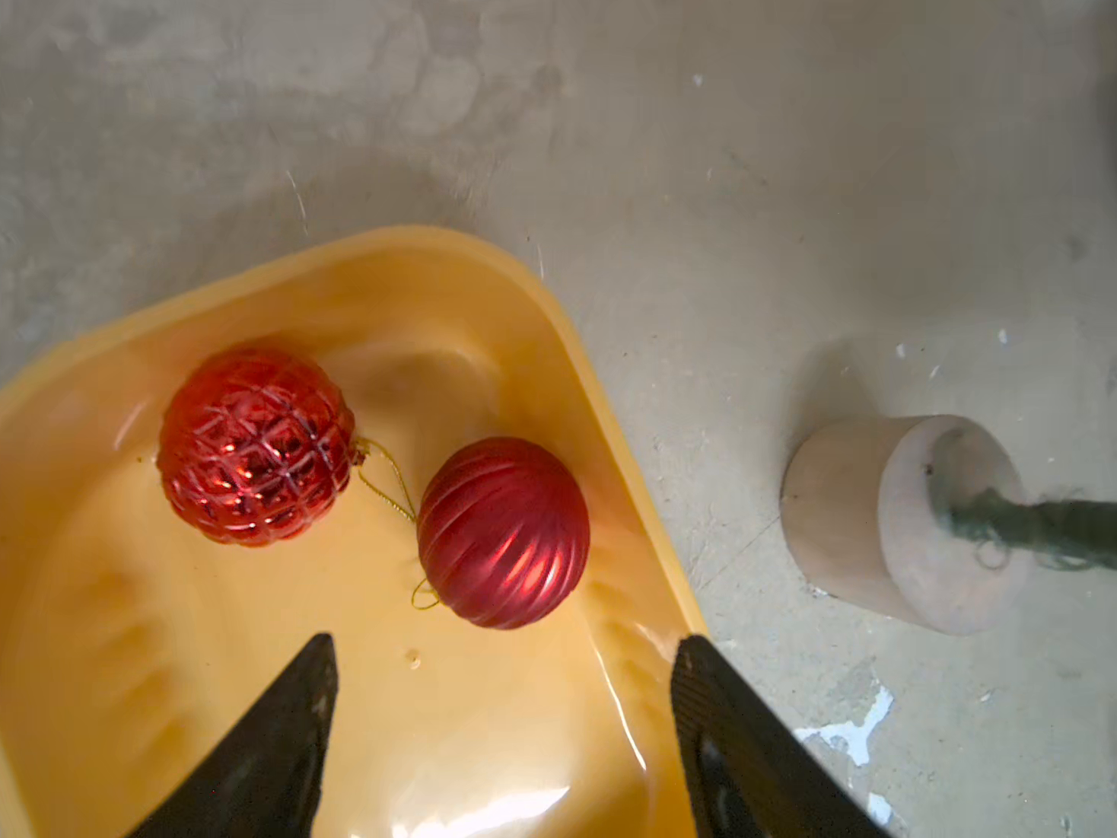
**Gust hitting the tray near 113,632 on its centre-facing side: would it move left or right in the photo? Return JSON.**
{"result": "left"}

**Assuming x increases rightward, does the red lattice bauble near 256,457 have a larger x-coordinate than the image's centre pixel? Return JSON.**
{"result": "no"}

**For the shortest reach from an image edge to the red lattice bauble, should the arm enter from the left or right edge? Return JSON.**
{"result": "left"}

